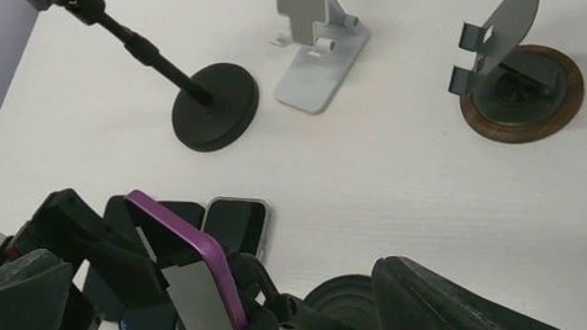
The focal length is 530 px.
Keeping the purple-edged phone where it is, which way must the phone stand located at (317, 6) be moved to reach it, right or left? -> Left
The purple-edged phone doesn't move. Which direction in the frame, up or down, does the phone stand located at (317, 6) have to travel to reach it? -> Down
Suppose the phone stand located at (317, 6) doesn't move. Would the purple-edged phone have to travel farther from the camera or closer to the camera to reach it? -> Farther
